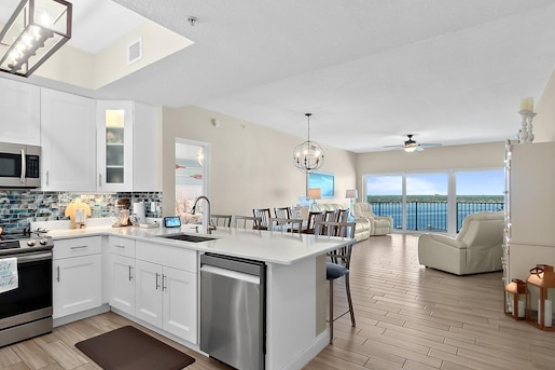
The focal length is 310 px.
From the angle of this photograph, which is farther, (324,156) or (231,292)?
(324,156)

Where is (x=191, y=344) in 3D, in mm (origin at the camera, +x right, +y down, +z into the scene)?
(-715, 1328, 2539)

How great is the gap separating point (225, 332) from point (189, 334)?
465 mm

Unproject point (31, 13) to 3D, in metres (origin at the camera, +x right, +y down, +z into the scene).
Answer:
(-1.32, -0.92, 1.72)

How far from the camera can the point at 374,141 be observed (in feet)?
28.7

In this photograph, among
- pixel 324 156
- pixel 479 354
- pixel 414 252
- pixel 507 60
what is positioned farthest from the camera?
pixel 324 156

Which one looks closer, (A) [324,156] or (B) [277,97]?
(B) [277,97]

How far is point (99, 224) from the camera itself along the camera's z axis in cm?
391

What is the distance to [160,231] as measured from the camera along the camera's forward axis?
134 inches

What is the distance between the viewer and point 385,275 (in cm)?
488

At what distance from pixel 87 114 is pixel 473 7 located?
3.89 m

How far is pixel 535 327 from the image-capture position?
2970mm

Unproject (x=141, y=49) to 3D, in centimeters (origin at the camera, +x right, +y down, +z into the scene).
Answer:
(-128, -127, 299)

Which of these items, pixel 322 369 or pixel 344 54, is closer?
pixel 322 369

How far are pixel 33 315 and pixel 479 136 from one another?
9.28 m

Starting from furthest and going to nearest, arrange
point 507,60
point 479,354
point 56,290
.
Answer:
point 507,60 → point 56,290 → point 479,354

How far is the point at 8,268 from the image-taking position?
260 cm

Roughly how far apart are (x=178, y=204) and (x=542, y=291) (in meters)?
5.11

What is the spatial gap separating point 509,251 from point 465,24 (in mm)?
2460

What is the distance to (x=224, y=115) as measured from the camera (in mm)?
5790

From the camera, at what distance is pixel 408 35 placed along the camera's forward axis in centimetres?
240

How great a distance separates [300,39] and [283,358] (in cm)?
237

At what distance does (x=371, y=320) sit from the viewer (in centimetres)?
311
